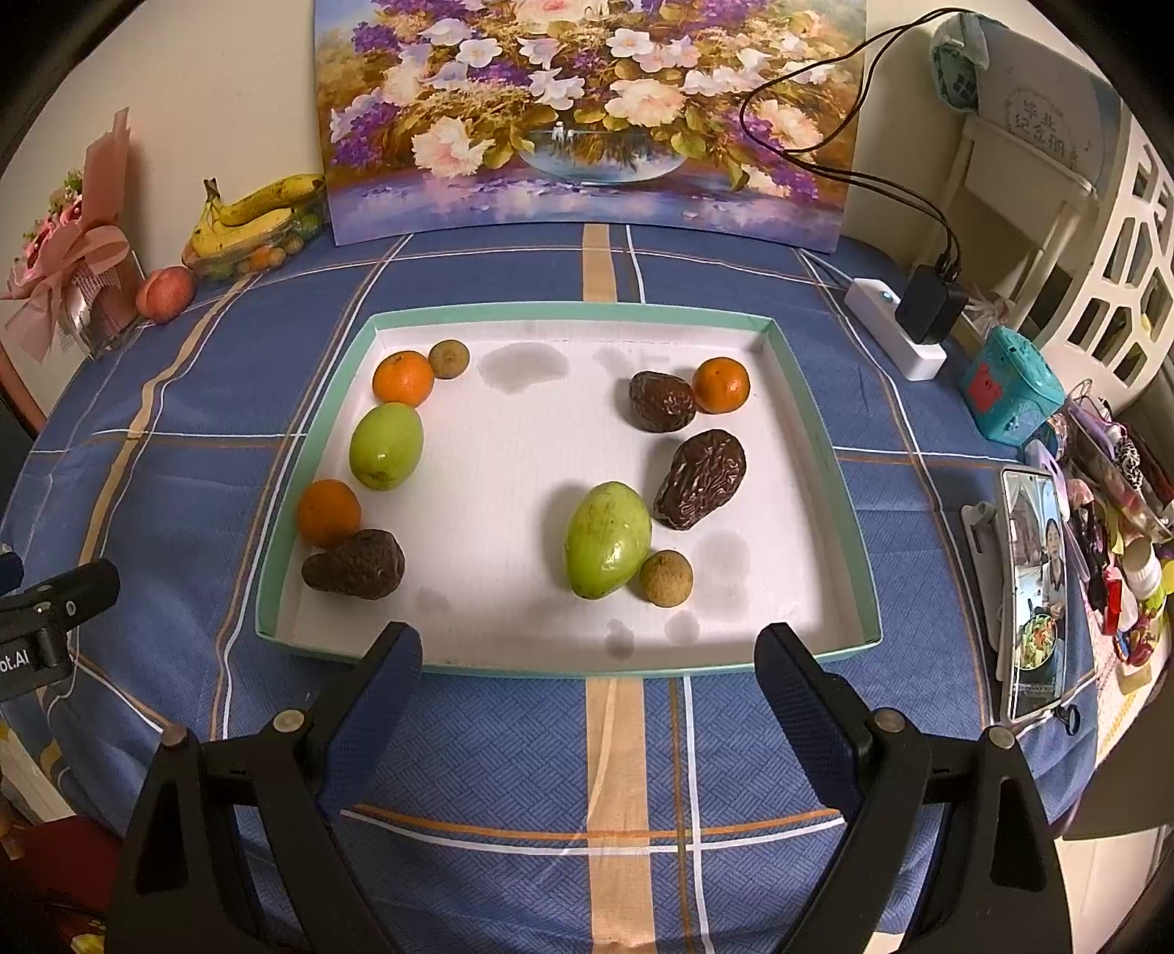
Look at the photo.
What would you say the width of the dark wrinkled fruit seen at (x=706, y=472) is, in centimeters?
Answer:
Best guess: 3.4 cm.
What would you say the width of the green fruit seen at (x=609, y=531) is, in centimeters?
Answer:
Best guess: 3.5 cm.
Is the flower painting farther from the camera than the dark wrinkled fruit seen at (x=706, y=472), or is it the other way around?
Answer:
The more distant is the flower painting.
